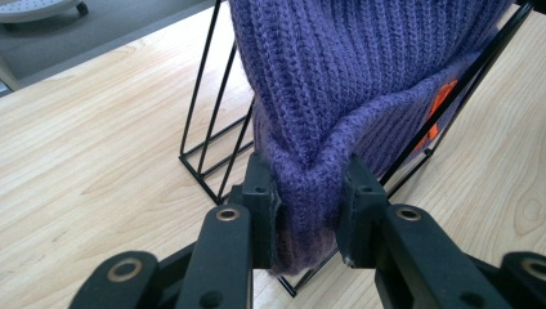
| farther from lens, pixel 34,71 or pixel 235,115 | pixel 34,71 |
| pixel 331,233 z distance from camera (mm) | 91 |
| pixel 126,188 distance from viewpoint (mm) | 252 |
